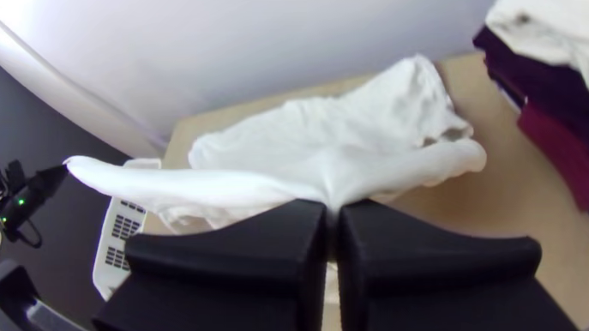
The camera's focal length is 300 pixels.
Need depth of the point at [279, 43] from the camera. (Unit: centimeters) 55.5 cm, roughly.
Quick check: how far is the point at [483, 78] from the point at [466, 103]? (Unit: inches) I get 2.0 in.
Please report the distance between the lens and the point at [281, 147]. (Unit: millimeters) It's roughly 535 mm from the lens.
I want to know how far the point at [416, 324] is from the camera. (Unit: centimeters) Depth: 3.4 cm.
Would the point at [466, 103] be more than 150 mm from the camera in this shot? yes
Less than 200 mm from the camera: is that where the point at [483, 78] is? no
